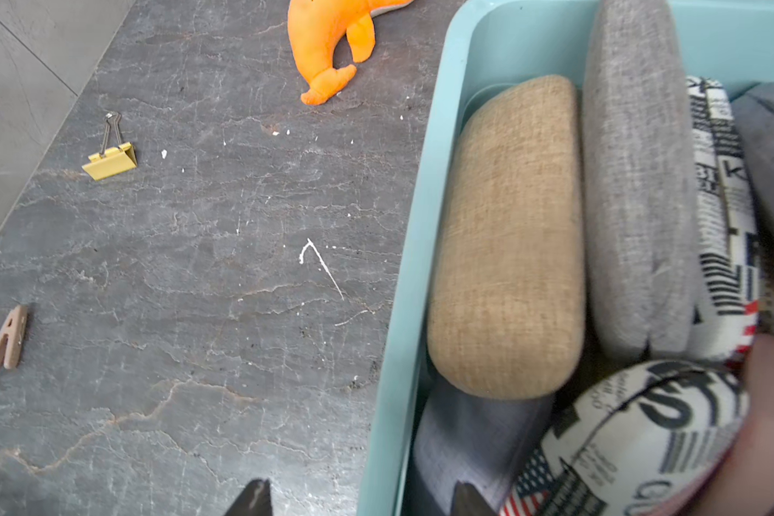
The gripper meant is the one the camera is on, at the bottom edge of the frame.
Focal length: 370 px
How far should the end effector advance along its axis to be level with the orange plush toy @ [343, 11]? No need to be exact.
40 centimetres
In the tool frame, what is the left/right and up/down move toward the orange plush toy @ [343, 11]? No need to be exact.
left by 3 centimetres, then up by 16 centimetres
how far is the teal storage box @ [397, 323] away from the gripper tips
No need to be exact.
7 centimetres
